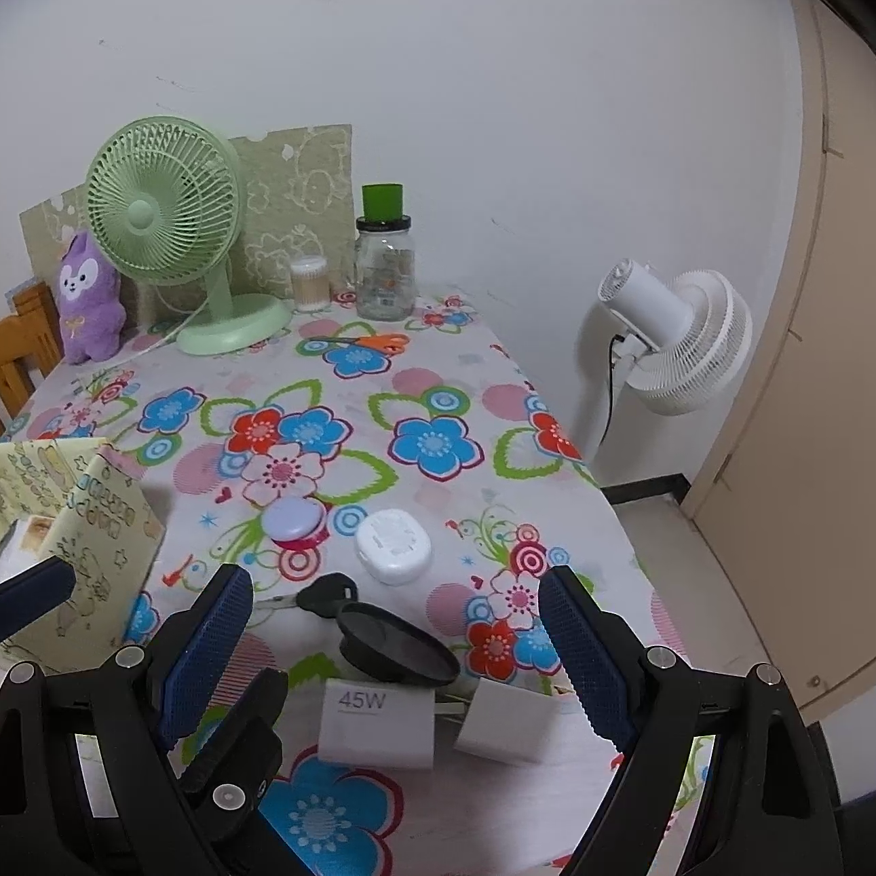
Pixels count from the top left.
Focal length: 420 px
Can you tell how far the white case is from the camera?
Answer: ~26.2 centimetres
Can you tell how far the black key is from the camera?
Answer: ~24.9 centimetres
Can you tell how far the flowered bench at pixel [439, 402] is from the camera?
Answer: ~40.9 centimetres
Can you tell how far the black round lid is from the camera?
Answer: ~20.7 centimetres
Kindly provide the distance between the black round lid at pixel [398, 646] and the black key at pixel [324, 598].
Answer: ~6.4 centimetres
